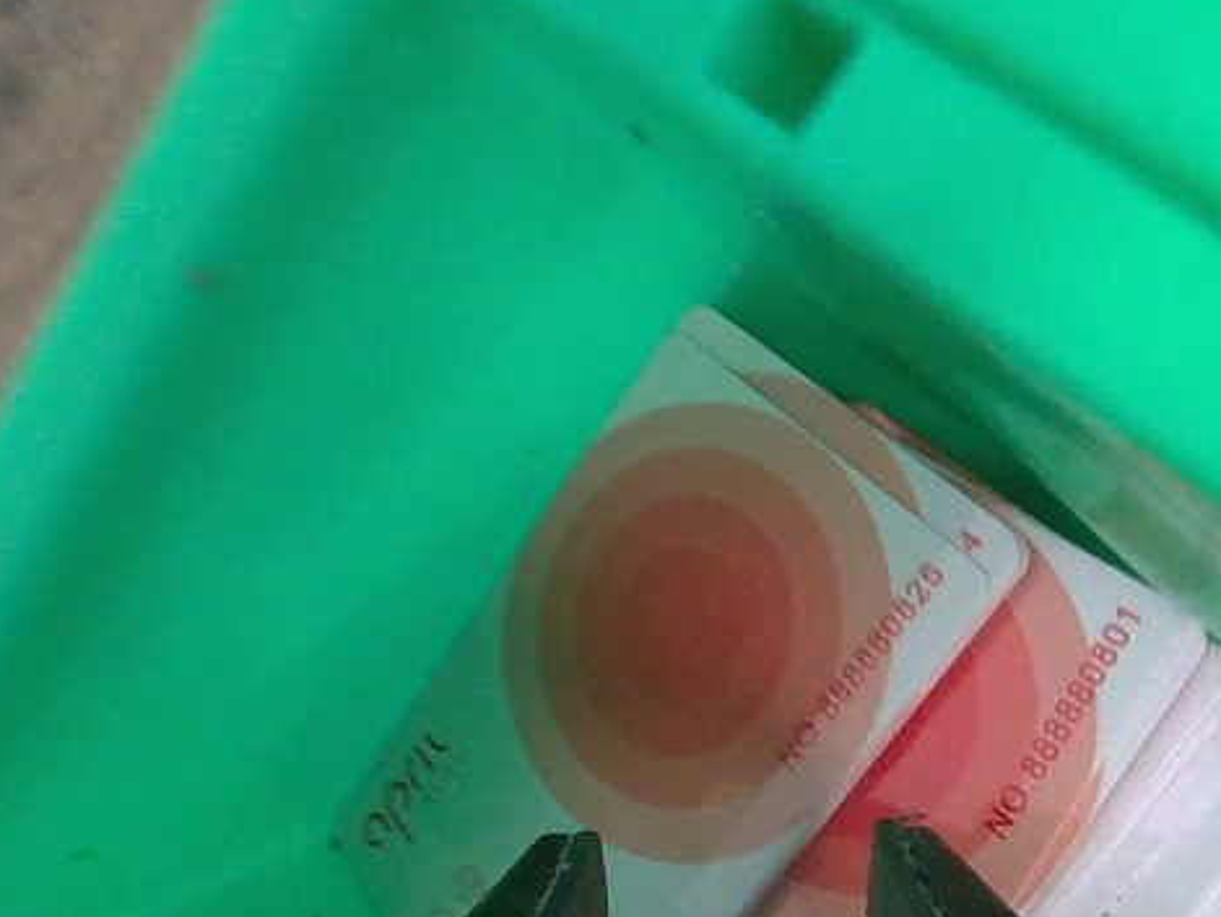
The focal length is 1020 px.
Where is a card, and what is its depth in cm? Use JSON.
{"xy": [726, 616], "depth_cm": 11.6}
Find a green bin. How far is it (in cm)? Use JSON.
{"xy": [1100, 188], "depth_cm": 5.1}
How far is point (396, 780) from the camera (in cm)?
13.2
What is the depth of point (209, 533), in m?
0.082
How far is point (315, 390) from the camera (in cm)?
8.1
